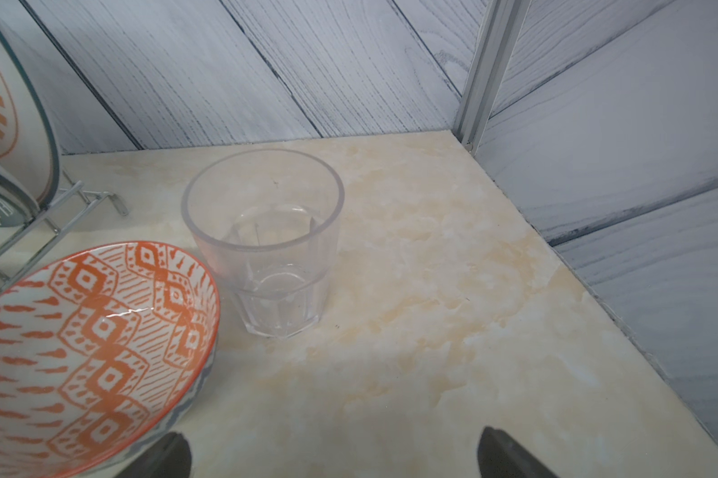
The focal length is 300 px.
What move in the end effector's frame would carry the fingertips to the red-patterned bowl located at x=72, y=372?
14.8 cm to the left, 3.9 cm down, 6.0 cm forward.
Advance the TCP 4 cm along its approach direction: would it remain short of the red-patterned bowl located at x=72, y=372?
Yep.
